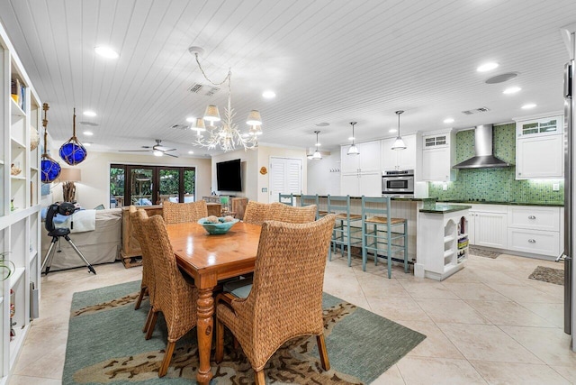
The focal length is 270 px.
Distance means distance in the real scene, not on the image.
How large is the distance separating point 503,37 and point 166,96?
3.57 m

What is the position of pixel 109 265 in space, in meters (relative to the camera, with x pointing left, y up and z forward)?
(2.62, -1.07, 3.90)

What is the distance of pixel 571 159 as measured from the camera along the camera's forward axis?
75.5 inches

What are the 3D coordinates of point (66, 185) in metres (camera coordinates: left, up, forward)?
(6.31, 0.20, 7.56)

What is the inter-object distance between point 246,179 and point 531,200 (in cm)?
609

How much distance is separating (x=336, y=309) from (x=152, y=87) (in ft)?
10.5

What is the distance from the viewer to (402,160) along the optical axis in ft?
19.0

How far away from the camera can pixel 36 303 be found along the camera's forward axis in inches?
89.3

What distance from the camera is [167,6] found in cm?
177

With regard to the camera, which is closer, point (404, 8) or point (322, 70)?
point (404, 8)

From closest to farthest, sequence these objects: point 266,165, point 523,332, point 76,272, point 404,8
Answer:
point 404,8 → point 523,332 → point 76,272 → point 266,165

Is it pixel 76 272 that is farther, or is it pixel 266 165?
pixel 266 165

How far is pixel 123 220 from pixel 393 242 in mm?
4030

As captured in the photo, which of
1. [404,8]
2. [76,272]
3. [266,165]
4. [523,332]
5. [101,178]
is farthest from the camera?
[101,178]

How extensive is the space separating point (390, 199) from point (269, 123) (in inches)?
103

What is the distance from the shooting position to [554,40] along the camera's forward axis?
2178mm

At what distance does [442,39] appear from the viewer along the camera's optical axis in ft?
7.10

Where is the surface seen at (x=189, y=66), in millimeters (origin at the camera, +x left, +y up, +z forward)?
(969, 1239, 2613)

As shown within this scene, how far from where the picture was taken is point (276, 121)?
4.71 meters

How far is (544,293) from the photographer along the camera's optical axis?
9.50 ft

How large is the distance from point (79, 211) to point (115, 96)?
1.68 metres

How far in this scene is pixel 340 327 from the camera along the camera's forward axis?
2.18 m

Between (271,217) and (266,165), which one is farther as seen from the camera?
(266,165)
